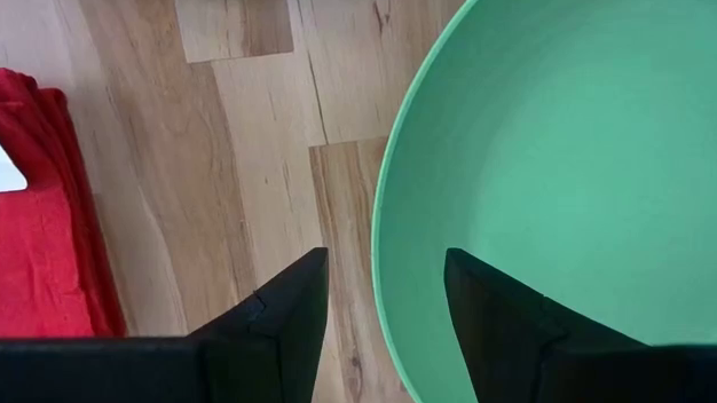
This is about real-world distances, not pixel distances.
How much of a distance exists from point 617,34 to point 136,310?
24.9 centimetres

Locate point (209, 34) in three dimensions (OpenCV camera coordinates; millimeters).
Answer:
(-61, -68, 150)

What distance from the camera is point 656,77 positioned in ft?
0.57

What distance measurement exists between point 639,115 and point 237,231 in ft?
0.65

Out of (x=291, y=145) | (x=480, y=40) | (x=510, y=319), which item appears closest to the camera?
(x=510, y=319)

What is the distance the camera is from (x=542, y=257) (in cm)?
18.3

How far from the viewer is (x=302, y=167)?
0.16m

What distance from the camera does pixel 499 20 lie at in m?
0.14

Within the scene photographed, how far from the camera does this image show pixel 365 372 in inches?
7.23

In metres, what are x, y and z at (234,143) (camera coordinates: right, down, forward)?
(-0.053, -0.025, 0.158)

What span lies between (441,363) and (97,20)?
7.74 inches

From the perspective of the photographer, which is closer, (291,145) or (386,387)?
(291,145)

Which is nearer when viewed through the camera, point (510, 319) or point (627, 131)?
point (510, 319)

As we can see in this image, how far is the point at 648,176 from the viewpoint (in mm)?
182

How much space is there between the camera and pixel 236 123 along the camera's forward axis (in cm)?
15.7

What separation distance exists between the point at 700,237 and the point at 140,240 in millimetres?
275

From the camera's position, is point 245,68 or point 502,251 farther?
point 502,251

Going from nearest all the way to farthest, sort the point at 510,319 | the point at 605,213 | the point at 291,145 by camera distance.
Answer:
the point at 510,319 < the point at 291,145 < the point at 605,213

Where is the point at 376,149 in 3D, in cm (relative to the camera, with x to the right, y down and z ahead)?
(0.8, -2.3, 16.6)

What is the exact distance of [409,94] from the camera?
125mm

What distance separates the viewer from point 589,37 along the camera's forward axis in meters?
0.16

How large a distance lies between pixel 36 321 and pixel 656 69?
0.30m

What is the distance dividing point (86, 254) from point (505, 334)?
157 mm
